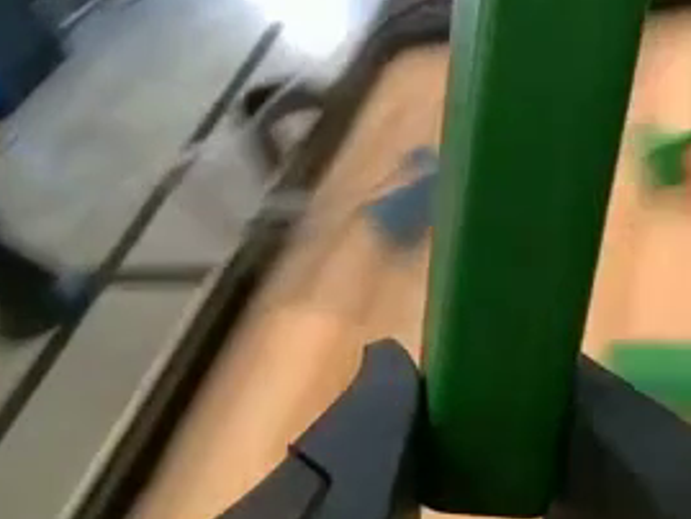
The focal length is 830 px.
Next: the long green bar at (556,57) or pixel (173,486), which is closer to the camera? the long green bar at (556,57)
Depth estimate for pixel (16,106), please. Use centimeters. about 362.9 centimeters
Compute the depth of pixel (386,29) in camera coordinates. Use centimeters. about 71.9 centimeters
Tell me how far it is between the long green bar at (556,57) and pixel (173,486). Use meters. about 0.436 meters
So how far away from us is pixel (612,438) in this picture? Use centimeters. about 7.7 centimeters
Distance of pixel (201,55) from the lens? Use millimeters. about 3217 millimeters
